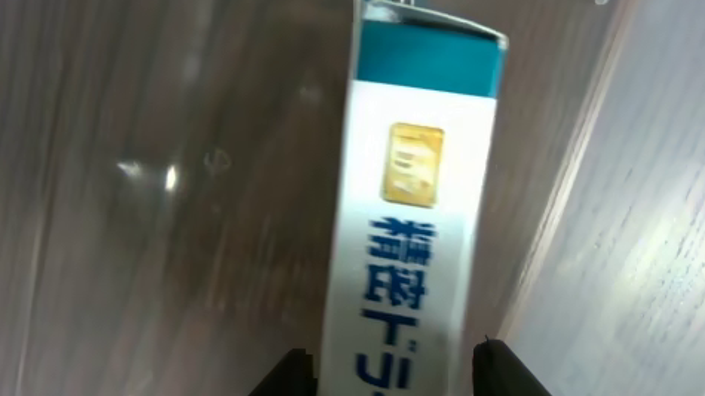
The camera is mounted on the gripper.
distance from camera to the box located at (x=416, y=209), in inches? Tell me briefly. 3.2 inches or so.
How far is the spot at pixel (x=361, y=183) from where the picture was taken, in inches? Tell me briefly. 3.2 inches.
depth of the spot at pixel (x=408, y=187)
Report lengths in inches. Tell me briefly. 3.2 inches from the camera.
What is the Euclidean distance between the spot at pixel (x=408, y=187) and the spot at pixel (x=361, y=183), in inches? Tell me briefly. 0.3 inches
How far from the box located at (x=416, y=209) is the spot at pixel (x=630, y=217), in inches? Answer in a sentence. That's roughly 3.7 inches.
